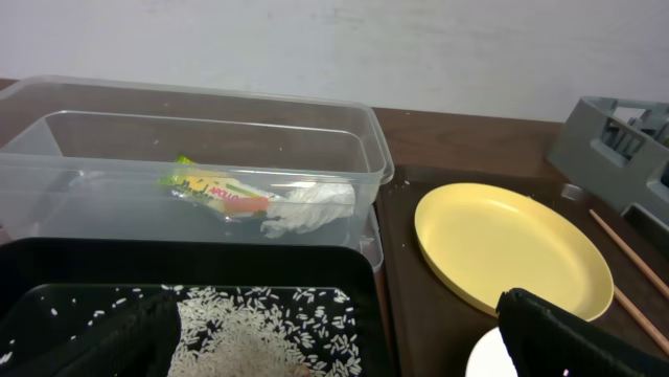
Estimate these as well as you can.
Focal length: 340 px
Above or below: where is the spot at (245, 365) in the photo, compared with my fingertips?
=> In the photo, the spot at (245, 365) is below the fingertips.
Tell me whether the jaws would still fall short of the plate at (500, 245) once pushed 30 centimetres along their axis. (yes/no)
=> No
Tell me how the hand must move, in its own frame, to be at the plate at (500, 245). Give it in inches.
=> It's 6.7 inches right, 5.3 inches down and 8.7 inches forward in the gripper's frame.
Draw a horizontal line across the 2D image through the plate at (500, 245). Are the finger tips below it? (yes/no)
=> Yes.
